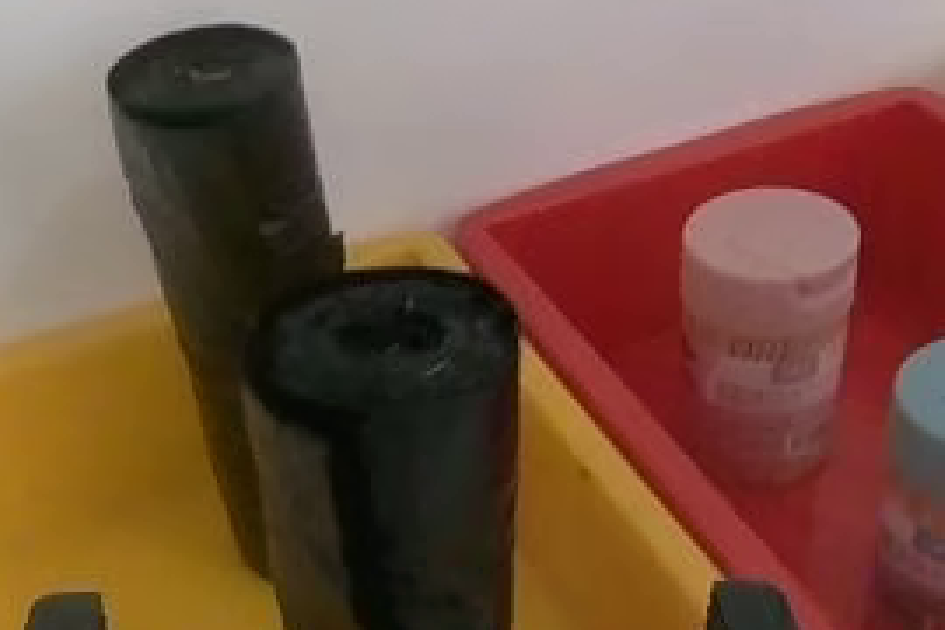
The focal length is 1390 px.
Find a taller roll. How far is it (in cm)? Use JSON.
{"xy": [383, 372], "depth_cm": 23.4}
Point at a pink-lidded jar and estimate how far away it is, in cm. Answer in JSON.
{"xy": [771, 257], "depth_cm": 38.5}
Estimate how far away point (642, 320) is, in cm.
48.4
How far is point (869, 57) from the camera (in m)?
0.47
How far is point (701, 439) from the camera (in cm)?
42.7
